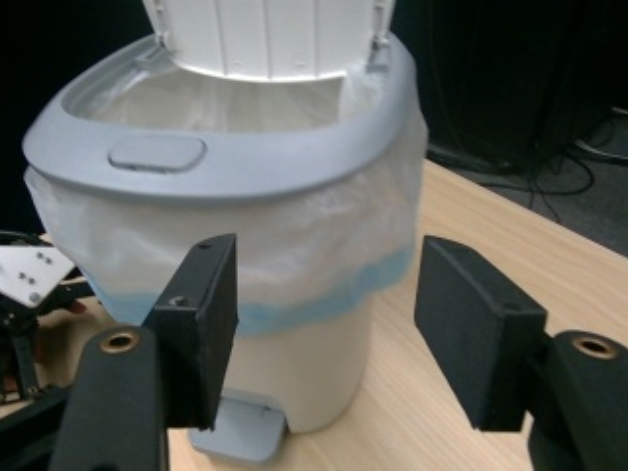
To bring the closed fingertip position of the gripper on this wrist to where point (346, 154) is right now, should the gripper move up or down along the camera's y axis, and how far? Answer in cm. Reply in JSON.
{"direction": "up", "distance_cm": 3.9}

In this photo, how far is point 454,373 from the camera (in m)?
0.09

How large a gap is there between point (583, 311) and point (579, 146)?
1.70 m

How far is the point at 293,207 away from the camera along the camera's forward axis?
6.46 inches

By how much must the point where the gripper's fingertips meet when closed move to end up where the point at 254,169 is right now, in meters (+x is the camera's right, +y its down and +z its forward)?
(-0.024, -0.032, 0.050)

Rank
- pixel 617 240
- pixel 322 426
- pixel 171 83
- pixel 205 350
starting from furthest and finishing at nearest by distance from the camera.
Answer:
pixel 617 240, pixel 322 426, pixel 171 83, pixel 205 350

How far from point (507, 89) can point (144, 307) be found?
1.61m

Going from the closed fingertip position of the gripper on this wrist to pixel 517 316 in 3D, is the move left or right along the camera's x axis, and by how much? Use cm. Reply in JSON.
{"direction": "right", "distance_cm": 3.2}

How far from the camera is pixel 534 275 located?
44.8 cm

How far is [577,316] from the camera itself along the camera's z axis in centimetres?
40.9

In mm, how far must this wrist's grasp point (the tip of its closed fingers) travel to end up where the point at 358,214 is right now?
73

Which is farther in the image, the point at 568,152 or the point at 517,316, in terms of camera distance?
the point at 568,152

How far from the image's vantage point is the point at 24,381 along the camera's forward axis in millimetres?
308

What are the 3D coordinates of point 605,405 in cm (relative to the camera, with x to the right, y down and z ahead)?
(3.8, 2.2, 5.8)

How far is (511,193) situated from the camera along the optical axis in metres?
1.66

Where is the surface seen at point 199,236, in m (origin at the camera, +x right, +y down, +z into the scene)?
(-0.048, 0.000, 0.175)

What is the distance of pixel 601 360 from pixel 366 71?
19.2 centimetres

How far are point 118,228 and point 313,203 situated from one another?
0.283ft

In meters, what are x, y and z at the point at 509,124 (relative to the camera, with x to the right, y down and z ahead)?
(0.706, -0.403, 1.594)

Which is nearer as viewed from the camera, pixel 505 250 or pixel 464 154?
pixel 505 250

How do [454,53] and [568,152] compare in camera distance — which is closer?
[454,53]

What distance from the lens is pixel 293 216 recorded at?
16.7 cm

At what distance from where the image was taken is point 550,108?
4.894ft

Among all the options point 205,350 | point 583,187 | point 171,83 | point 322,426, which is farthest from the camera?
point 583,187

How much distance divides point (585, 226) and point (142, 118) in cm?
161.2

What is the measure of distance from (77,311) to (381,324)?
0.30 meters

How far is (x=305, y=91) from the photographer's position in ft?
0.95
